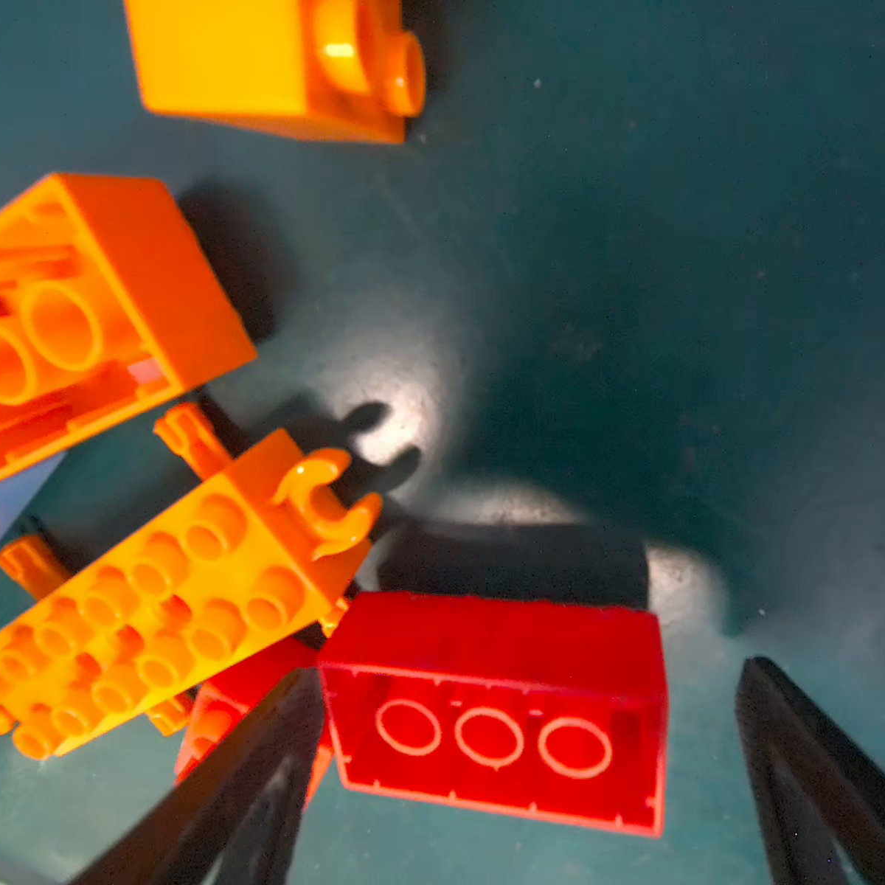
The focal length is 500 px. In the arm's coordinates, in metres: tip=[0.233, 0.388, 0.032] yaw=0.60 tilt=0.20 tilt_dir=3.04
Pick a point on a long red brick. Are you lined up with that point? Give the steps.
Long red brick: at (491, 712)
Going straight down, the gripper lands at: (505, 694)
Error right in the picture ≈ -0.002 m
Error up in the picture ≈ 0.001 m
Picture right, in the arm's axes = (cos(yaw), sin(yaw)) = (cos(0.60), sin(0.60)) = (0.825, 0.565)
Picture up, in the arm's axes = (-sin(yaw), cos(yaw)) = (-0.565, 0.825)
Move = error right · picture right + error up · picture up = -0.002 · (0.825, 0.565) + 0.001 · (-0.565, 0.825) = (-0.002, 0.000) m
Target = tip + move = (0.233, 0.388) + (-0.002, 0.000) = (0.231, 0.388) m
Length of the move = √((-0.002)² + 0.000²) = 0.002 m
Lined up (within 0.02 m)? 0.002 < 0.02, so yes
